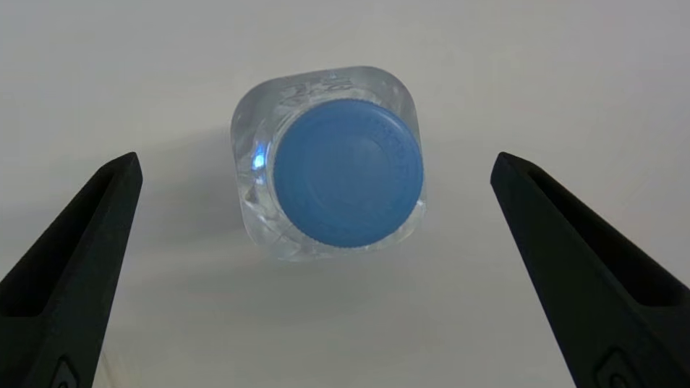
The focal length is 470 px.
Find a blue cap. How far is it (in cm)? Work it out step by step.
Position in the image: (349, 156)
Endpoints: (273, 173), (422, 173)
Span in pixels = 422 − 273 = 149 px
Actual span ≈ 3.1 cm
Distance from the camera = focal length × actual span ÷ span in pixels = 470 × 3.1 ÷ 149 = 9.8 cm
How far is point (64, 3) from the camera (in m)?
0.266
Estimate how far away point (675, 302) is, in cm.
7.5
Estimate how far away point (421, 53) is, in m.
0.268
